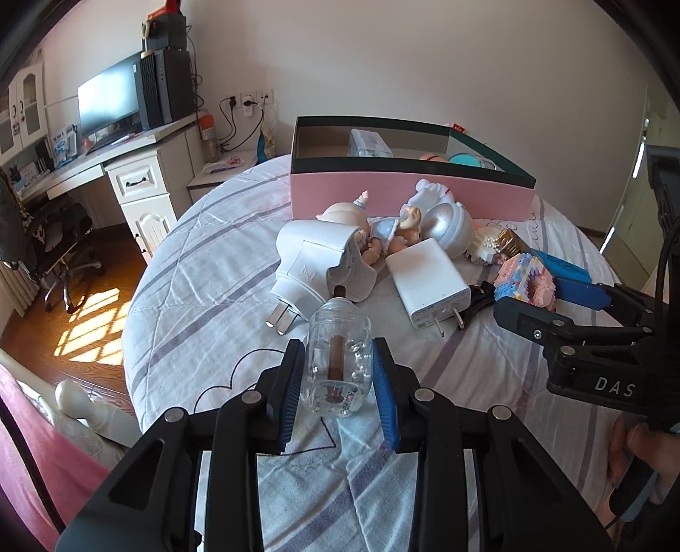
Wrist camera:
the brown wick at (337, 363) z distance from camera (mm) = 106
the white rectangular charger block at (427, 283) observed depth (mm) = 146
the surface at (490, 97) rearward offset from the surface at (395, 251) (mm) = 868
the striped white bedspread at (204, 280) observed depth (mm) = 173
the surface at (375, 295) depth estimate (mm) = 169
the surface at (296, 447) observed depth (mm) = 99
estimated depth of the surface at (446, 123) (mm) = 1203
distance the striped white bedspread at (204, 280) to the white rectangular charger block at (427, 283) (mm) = 150
